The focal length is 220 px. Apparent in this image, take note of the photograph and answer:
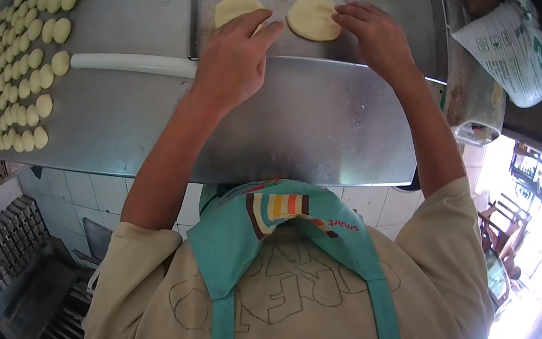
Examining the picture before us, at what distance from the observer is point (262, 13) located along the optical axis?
235 mm

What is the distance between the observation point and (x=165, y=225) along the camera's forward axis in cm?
26.8

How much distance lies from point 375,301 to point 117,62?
519 mm

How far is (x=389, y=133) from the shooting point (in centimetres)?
39.3

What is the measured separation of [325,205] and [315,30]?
285 millimetres

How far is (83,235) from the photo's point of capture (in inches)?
63.98

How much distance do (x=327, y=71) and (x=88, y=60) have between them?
0.477 m

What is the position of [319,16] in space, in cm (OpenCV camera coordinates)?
(8.7, -25.8, 29.7)

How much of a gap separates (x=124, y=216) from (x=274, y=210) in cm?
21.5

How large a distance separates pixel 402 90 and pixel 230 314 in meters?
0.334

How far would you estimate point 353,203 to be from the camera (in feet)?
5.288

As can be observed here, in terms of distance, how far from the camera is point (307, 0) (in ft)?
0.938

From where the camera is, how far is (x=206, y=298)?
0.176 meters

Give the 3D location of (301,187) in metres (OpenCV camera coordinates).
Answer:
(0.045, 0.027, 0.319)

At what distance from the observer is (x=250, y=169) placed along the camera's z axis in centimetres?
41.9

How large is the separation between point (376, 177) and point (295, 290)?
1.078ft

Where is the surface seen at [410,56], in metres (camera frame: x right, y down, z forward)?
(0.207, -0.159, 0.235)

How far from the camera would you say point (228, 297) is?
0.572 ft
